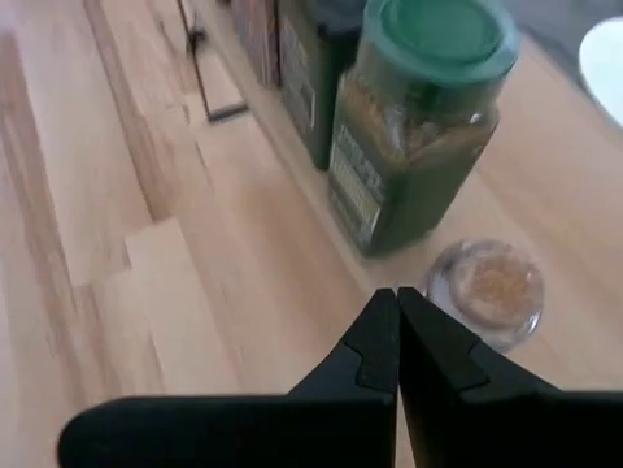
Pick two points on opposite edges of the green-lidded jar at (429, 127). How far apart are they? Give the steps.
Physical size ≈ 5.3 cm
Edges: (336, 100), (486, 144)
Size in the image = sqrt((486 - 336)^2 + (144 - 100)^2) = 156 px
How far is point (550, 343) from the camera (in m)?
0.193
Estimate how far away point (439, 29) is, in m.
0.116
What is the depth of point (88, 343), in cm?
30.6
